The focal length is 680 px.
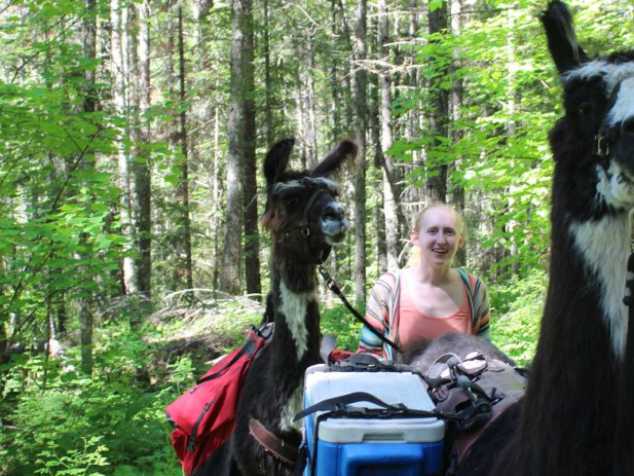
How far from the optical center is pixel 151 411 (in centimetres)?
715

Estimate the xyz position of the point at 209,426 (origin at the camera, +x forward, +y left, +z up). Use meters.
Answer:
(4.67, 0.71, -1.26)

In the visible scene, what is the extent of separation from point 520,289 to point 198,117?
1530 cm

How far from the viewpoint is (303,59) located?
20.0m

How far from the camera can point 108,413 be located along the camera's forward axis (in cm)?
686

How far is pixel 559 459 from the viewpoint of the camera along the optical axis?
1.89 metres

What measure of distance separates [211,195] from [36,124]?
84.8 feet

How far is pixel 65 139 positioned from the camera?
583 centimetres

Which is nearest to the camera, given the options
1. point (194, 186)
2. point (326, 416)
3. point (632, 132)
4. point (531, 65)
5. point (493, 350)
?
point (632, 132)

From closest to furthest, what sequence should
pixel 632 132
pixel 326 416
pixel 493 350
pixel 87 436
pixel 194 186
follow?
pixel 632 132
pixel 326 416
pixel 493 350
pixel 87 436
pixel 194 186

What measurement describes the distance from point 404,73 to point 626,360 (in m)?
16.2

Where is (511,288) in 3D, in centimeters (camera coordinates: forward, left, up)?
(1325, -386, -100)

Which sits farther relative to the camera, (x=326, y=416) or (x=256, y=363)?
(x=256, y=363)

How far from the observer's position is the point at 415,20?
1840 centimetres

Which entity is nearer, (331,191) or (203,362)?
(331,191)

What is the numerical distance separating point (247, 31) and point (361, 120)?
2.91 metres

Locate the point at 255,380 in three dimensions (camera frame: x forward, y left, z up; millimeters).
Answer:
(4544, 397, -937)

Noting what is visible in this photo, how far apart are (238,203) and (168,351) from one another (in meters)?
4.38

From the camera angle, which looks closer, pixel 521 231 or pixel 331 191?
pixel 331 191

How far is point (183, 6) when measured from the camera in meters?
20.2

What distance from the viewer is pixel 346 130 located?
67.4ft

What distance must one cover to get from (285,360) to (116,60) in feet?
49.9

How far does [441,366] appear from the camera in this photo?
3554 millimetres
